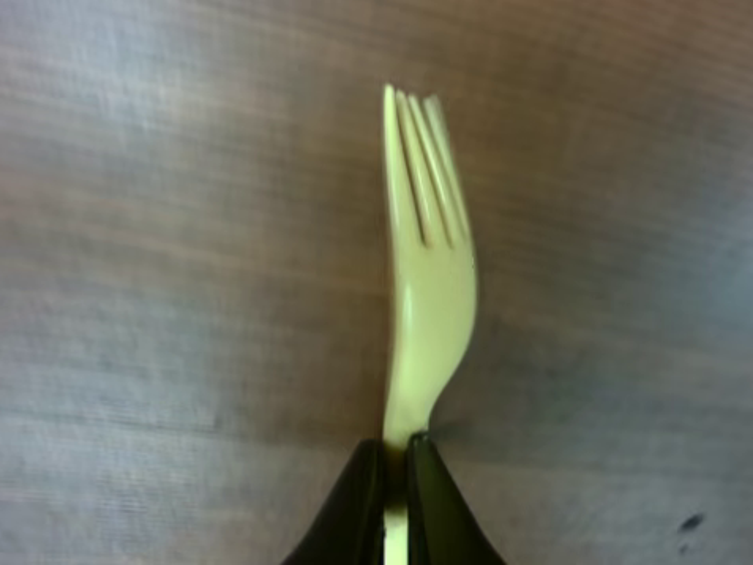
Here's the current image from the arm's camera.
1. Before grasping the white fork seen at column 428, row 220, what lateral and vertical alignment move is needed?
right: 0.2 inches; up: 1.6 inches
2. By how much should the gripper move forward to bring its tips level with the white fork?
0.7 inches
